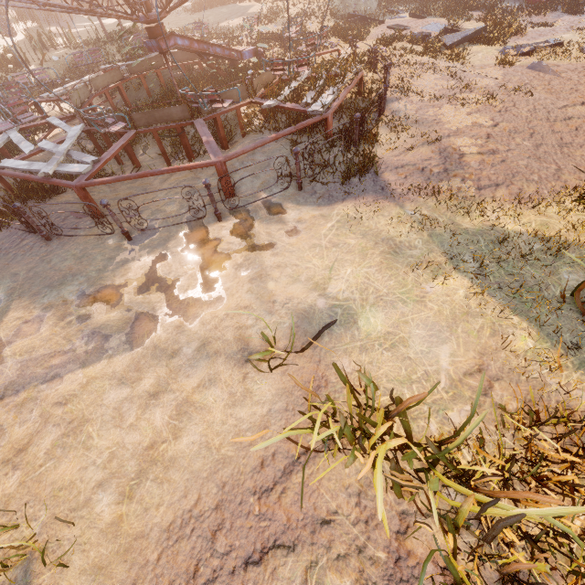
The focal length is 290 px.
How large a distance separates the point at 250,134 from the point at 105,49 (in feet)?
47.6

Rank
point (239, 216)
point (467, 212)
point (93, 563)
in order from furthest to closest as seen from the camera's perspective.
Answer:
1. point (239, 216)
2. point (467, 212)
3. point (93, 563)

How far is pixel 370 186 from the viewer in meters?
6.21

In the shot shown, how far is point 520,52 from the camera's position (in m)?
11.0

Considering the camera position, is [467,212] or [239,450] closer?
[239,450]

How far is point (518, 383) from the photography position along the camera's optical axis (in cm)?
347

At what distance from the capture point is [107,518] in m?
3.14

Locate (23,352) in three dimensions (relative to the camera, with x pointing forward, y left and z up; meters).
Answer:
(4.70, 4.33, -0.96)

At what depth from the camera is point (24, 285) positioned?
5.77m

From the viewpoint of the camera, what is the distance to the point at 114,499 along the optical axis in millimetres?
3250

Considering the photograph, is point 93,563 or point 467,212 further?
point 467,212

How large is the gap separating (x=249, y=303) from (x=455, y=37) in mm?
15624

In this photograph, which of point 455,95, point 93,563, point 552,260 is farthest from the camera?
point 455,95

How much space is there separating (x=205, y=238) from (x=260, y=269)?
169 cm

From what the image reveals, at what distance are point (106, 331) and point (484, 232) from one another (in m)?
6.63

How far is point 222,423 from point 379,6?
2629 centimetres

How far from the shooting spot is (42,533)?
3.12 meters

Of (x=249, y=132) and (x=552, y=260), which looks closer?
(x=552, y=260)

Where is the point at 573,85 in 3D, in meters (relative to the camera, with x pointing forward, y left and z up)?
(8.95, -8.60, 6.33)

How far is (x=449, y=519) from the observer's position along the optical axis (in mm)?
2445

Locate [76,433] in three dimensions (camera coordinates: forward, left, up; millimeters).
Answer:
(3730, 2757, -1801)

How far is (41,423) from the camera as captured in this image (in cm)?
388

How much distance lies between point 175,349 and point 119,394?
904mm
